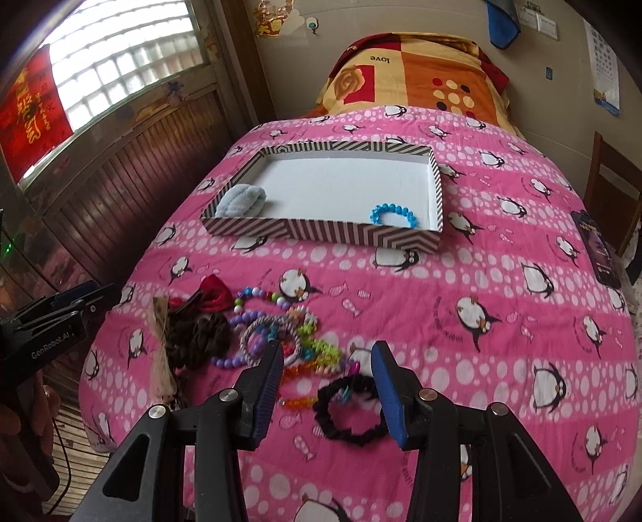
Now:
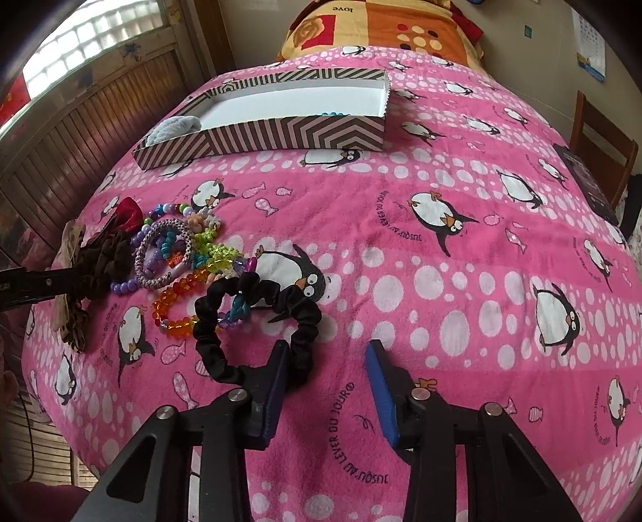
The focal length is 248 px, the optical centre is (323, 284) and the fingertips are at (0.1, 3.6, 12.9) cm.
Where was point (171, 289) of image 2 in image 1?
[283, 373]
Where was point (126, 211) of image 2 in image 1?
[214, 290]
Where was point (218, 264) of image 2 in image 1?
[328, 361]
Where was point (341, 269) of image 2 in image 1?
[411, 363]
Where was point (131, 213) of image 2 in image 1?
[220, 293]
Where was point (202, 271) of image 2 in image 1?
[312, 363]
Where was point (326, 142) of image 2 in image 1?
[393, 244]
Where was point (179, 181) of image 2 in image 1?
[259, 262]
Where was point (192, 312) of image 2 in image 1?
[306, 393]
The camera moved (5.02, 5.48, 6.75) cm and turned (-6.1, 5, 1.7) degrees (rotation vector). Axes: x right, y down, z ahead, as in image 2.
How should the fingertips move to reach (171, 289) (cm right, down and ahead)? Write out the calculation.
In image 1: (283, 373)
Lens distortion: too large to triangulate
Depth ≈ 14.4 cm
Right of the camera ≈ -10.1 cm
Down from the camera ≈ 0.3 cm
Offset = (right, down, depth) − fingertips = (-10.1, 0.3, 14.4) − (0.1, 3.6, 12.9) = (-10.2, -3.3, 1.5) cm
If I closed now, would that point be between the fingertips? no
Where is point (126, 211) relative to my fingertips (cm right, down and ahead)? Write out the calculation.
In image 1: (214, 290)
Lens distortion: too large to triangulate
Depth ≈ 18.0 cm
Right of the camera ≈ -19.4 cm
Down from the camera ≈ -7.3 cm
Offset = (right, down, depth) − fingertips = (-19.4, -7.3, 18.0) − (0.1, 3.6, 12.9) = (-19.5, -10.9, 5.1) cm
If I closed now, would that point be between the fingertips? no
